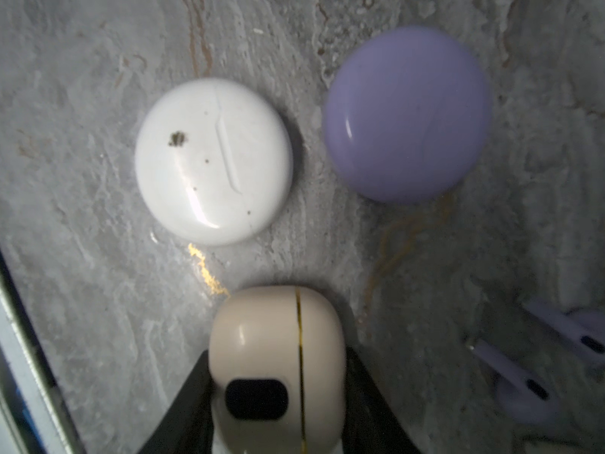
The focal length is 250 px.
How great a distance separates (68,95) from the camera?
0.271 feet

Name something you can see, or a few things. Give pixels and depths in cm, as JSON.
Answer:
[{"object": "lilac round plastic case", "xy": [407, 113], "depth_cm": 7.6}, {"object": "white round plastic case", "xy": [214, 161], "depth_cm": 7.1}]

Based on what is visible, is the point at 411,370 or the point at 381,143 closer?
the point at 381,143

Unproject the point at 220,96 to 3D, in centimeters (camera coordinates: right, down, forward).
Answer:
(-2.4, -3.5, 7.0)

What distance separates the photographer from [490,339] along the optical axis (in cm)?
10.7

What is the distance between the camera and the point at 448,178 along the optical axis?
82 millimetres

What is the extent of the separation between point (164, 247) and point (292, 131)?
0.06m

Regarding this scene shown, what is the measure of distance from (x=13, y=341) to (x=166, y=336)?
0.06 meters

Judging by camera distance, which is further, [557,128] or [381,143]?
[557,128]

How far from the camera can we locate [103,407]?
9.4 cm

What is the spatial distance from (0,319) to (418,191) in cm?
15.8

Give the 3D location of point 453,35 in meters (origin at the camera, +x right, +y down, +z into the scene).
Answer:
(0.053, -0.064, 0.095)

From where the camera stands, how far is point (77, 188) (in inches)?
3.38

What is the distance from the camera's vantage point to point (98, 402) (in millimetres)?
93

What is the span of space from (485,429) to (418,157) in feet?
0.34

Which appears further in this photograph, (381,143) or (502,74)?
(502,74)

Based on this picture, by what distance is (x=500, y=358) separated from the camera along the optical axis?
98 millimetres

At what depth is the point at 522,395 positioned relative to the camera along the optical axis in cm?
9.7
